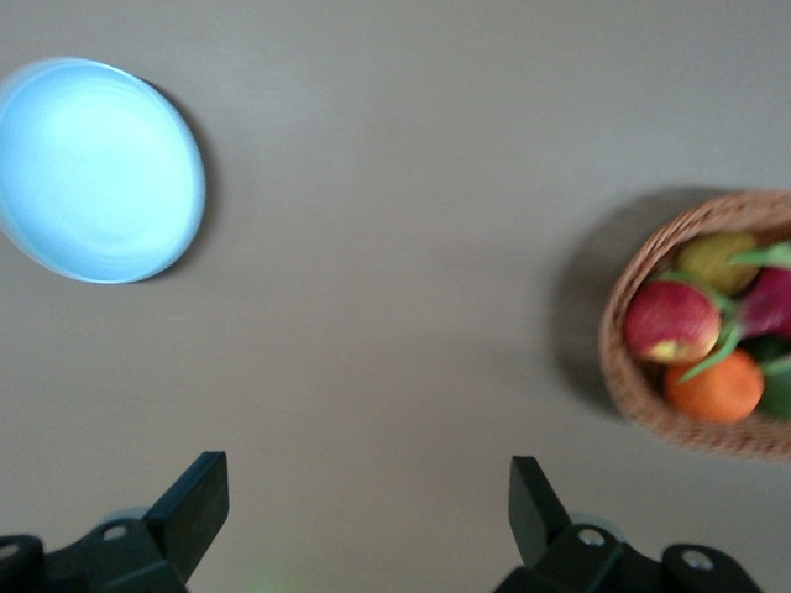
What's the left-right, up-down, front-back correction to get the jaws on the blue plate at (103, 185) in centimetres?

Move 27.6 cm left, 14.8 cm up and 30.8 cm forward.

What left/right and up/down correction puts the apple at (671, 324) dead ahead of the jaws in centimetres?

I'd say 23.3 cm right and 2.4 cm up.

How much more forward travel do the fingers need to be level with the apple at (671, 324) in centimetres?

Approx. 22.9 cm.

